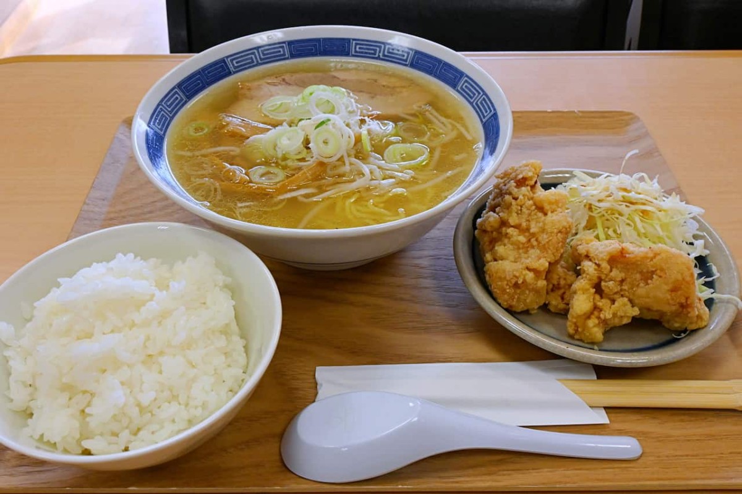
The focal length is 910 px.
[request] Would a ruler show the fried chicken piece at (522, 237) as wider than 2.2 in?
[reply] No
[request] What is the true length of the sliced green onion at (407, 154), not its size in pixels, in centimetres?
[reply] 2.6 cm
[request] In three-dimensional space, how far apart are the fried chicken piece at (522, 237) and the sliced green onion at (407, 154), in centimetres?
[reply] 9.5 cm
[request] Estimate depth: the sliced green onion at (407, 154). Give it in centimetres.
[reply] 51.1 cm
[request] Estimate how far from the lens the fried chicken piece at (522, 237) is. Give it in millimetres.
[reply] 448 mm
